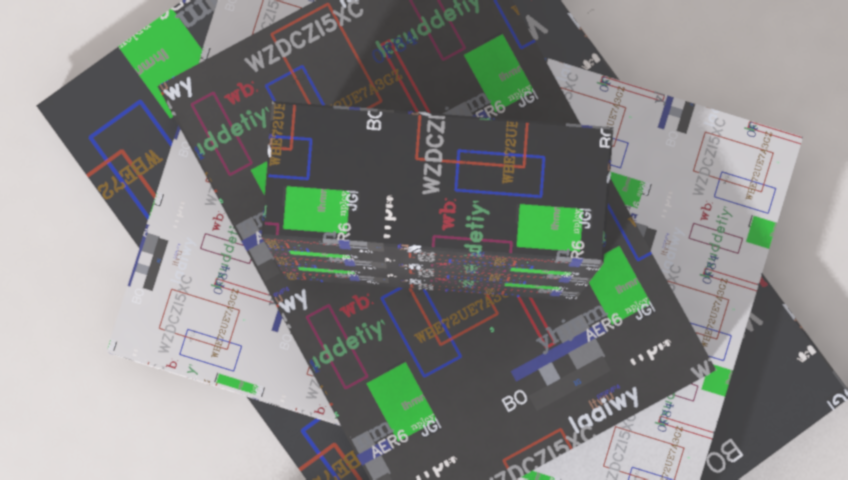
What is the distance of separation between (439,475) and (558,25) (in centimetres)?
17.0

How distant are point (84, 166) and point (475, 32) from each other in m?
0.149

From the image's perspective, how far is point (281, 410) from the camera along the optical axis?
108.4cm

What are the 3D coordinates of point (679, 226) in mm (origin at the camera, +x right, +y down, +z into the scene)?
(86, -5, 1066)

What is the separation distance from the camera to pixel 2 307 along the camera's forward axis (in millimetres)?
1102

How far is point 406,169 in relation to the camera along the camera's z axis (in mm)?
871

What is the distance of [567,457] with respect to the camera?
3.477ft

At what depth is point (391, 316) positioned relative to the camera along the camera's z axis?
3.400 feet

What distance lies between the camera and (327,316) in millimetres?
1036

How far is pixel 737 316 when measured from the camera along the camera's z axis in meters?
1.064

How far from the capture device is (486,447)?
1.033 metres

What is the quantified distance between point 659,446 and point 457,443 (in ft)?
0.241

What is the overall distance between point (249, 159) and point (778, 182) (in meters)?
0.180

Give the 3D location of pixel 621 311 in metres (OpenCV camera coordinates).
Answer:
(0.065, 0.024, 1.037)

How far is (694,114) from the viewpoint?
106.9 cm

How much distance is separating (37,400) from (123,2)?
0.143 metres

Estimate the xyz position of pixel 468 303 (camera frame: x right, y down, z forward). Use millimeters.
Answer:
(15, 21, 1037)

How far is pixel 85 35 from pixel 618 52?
18.8 centimetres
